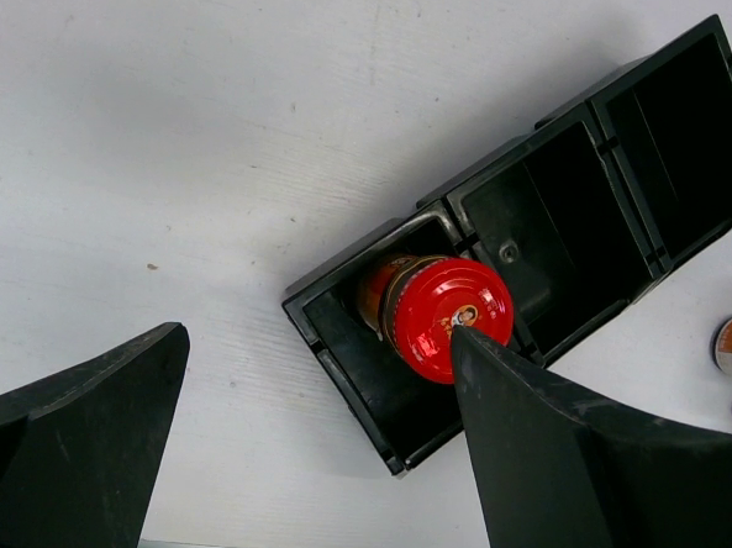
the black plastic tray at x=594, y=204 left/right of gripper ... Right
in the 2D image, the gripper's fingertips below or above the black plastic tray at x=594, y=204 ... Below
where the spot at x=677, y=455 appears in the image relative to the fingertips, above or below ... Below
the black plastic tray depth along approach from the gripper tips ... 18.7 cm
